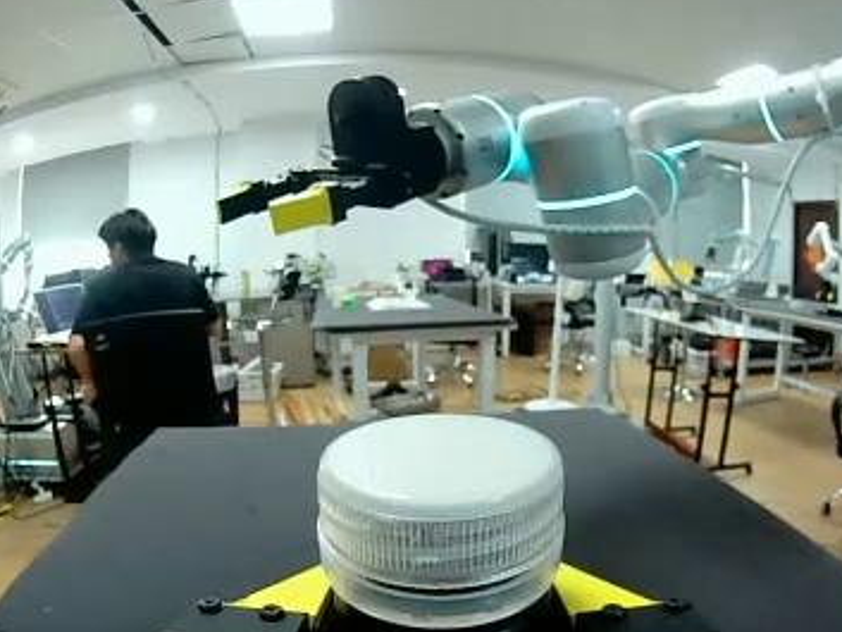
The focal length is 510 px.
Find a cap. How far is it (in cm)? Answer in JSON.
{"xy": [440, 504], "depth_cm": 7.6}
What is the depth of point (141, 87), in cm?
274.4
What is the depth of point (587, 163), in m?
0.424
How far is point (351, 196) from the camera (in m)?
0.343
